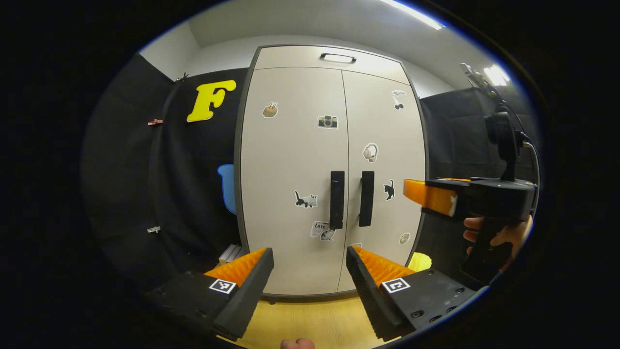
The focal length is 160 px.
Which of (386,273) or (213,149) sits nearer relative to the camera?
(386,273)

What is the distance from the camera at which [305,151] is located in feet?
1.138

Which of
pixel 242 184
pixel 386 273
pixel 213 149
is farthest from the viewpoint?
pixel 213 149

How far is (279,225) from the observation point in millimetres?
353

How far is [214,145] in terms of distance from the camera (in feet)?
2.248

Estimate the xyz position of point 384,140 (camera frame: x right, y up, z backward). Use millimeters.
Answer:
(196, 107, -360)

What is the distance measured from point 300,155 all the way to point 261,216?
0.619 ft

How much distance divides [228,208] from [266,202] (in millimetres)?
488

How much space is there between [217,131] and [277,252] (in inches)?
28.12

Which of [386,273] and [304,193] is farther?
[304,193]

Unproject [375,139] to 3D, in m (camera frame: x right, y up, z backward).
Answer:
(0.168, 0.107, -0.358)

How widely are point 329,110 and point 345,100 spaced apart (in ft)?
0.197

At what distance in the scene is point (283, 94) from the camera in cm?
33.7

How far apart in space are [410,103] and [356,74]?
201mm

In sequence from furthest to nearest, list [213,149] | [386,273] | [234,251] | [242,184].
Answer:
[213,149] → [234,251] → [242,184] → [386,273]

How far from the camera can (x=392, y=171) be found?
14.38 inches

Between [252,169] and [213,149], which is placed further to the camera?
[213,149]

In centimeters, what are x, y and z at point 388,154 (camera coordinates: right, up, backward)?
(20.7, 6.6, -36.2)

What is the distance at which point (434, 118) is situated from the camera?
815 millimetres

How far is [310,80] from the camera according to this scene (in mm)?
341

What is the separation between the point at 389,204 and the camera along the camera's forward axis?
370mm

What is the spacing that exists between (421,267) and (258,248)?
696mm

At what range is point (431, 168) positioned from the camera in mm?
811
